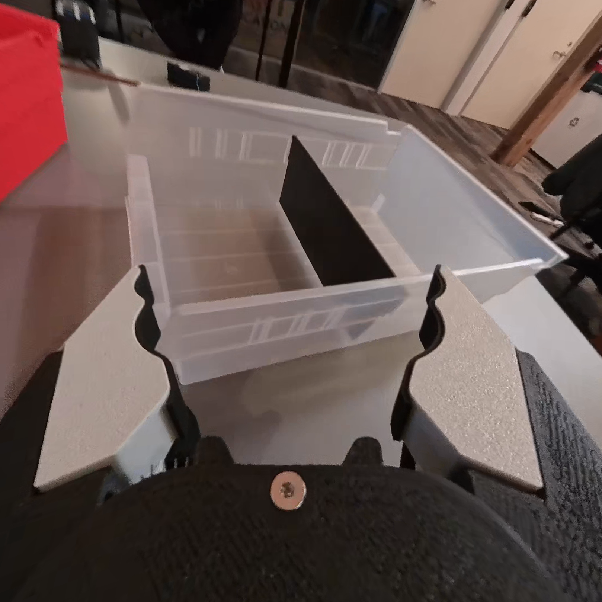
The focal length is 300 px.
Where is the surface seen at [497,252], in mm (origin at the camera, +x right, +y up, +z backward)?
(173, 44, -269)

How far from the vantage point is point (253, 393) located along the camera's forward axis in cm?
20.3

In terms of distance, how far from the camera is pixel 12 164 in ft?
0.754

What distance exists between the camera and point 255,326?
150 millimetres

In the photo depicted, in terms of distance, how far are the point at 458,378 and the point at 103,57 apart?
26.12 inches

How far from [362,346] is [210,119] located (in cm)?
23.3

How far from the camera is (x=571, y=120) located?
131.03 inches

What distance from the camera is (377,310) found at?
18.7 centimetres

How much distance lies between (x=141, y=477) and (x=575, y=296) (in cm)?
245.0

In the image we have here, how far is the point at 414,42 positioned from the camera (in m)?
3.219

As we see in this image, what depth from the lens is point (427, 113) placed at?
3.581 metres

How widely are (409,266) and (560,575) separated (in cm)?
31.3

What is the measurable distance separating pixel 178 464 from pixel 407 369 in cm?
15.0

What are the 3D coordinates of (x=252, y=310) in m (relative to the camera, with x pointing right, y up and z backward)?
(-0.022, -0.003, -0.133)

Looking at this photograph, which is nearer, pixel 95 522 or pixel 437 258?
pixel 95 522

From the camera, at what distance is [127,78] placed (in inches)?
16.79

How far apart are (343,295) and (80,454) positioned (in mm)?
118

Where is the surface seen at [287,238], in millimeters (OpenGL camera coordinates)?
(-14, 67, -310)

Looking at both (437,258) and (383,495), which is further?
(437,258)

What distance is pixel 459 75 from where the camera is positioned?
3568 millimetres

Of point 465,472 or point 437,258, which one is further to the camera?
point 437,258
